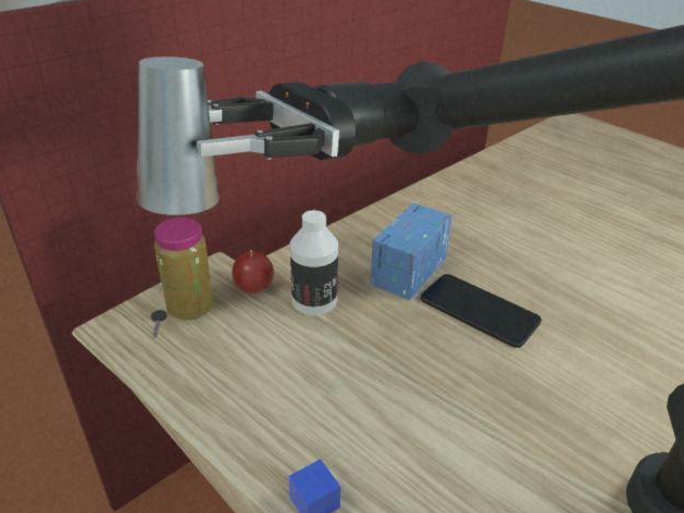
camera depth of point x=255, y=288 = 843 mm
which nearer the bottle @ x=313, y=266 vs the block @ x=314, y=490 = The block
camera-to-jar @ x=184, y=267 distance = 762 mm
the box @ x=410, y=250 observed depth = 823 mm
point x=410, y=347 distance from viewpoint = 787 mm
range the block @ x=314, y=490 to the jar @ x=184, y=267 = 329 mm
